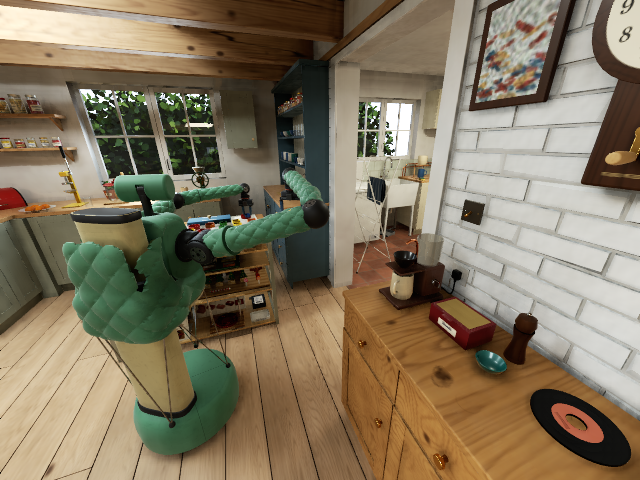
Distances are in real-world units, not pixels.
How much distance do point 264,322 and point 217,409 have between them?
817 millimetres

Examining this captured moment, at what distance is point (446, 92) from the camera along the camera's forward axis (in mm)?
1008

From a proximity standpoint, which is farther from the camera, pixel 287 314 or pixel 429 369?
pixel 287 314

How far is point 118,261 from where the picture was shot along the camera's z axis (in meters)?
0.864

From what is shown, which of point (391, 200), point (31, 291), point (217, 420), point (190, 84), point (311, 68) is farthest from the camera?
point (391, 200)

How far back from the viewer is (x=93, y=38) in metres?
1.819

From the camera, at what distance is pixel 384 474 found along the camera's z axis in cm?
100.1

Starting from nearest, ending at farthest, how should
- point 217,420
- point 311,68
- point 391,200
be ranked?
point 217,420
point 311,68
point 391,200

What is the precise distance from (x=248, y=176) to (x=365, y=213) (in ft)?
5.663

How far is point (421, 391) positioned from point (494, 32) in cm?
113.5

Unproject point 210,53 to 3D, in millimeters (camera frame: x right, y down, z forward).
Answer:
(-916, -1560, 2072)

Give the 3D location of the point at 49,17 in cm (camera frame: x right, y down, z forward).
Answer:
(-187.3, -154.1, 171.5)

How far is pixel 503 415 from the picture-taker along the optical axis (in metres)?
0.629

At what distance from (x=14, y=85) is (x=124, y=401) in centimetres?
320.7

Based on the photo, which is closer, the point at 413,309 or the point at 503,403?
the point at 503,403

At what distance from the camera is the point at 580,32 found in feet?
2.068

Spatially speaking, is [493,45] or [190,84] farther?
[190,84]

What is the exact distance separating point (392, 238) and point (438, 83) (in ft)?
8.335

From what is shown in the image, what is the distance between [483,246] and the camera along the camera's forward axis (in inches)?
37.90

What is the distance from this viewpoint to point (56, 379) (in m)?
1.679

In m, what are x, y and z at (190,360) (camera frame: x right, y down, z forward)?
(-0.805, 0.749, 1.539)

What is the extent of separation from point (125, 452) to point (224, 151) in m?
2.990

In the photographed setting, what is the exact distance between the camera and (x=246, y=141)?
9.984 feet
